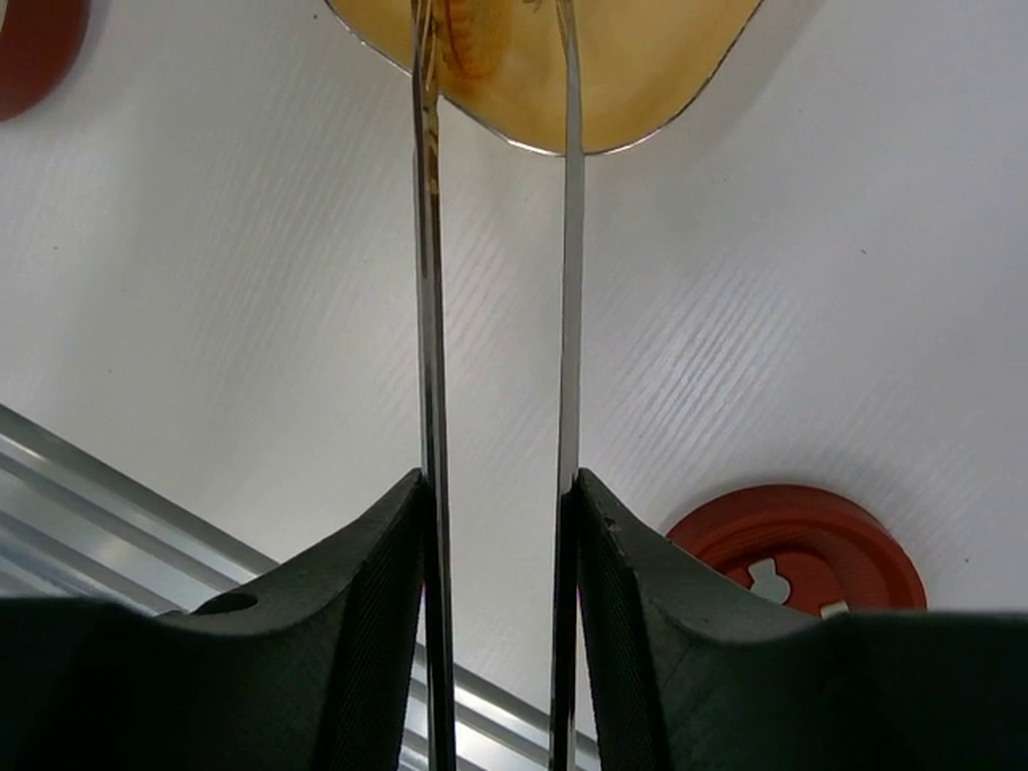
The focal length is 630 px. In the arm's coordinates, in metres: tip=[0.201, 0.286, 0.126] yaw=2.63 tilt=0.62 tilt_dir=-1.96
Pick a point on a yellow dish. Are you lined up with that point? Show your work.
Yellow dish: at (651, 52)
Spot straight below the gripper: (525, 370)
Gap right in the image ~ 0.043 m
Gap up in the image ~ 0.116 m
Image right, in the arm's axes = (cos(yaw), sin(yaw)) = (cos(2.63), sin(2.63)) = (-0.872, 0.490)
Image up, in the arm's axes = (-sin(yaw), cos(yaw)) = (-0.490, -0.872)
Move = gap right * image right + gap up * image up = 0.043 * (-0.872, 0.490) + 0.116 * (-0.490, -0.872) = (-0.094, -0.080) m
Target = tip + move = (0.201, 0.286) + (-0.094, -0.080) = (0.107, 0.206) m
Length of the move = sqrt((-0.094)**2 + (-0.080)**2) = 0.123 m
Lined up (within 0.02 m)? 0.123 >= 0.02, so no
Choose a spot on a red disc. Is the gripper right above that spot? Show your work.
Red disc: at (819, 554)
Spot straight below the gripper: (525, 370)
Gap right in the image ~ 0.124 m
Gap up in the image ~ -0.072 m
Image right, in the arm's axes = (cos(yaw), sin(yaw)) = (cos(2.63), sin(2.63)) = (-0.872, 0.490)
Image up, in the arm's axes = (-sin(yaw), cos(yaw)) = (-0.490, -0.872)
Move = gap right * image right + gap up * image up = 0.124 * (-0.872, 0.490) + (-0.072) * (-0.490, -0.872) = (-0.073, 0.124) m
Target = tip + move = (0.201, 0.286) + (-0.073, 0.124) = (0.128, 0.410) m
Length of the move = sqrt((-0.073)**2 + 0.124**2) = 0.144 m
Lined up (within 0.02 m)? 0.144 >= 0.02, so no
